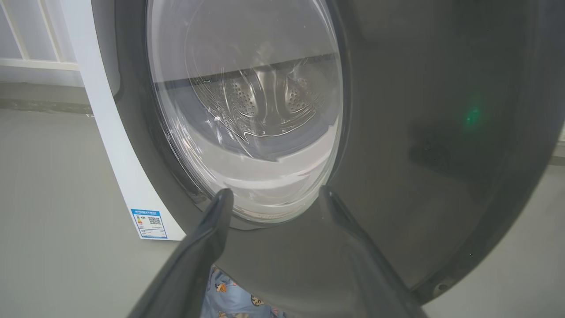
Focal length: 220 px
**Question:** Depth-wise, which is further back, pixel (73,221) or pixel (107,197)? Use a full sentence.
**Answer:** When pixel (73,221) and pixel (107,197) are compared by camera distance, the farther is pixel (107,197).

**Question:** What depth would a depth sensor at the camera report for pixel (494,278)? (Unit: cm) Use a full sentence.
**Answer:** Along the camera's viewing axis, pixel (494,278) is 61.0cm out.

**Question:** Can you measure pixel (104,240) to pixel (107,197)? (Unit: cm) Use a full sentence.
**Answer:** The direct distance between pixel (104,240) and pixel (107,197) works out to 17.4cm.

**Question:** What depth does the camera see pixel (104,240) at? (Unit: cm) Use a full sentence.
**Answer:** Pixel (104,240) appears at a camera distance of 55.9cm.

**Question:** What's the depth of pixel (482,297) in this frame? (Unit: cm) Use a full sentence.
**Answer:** The z-distance from the camera to pixel (482,297) is 55.7cm.

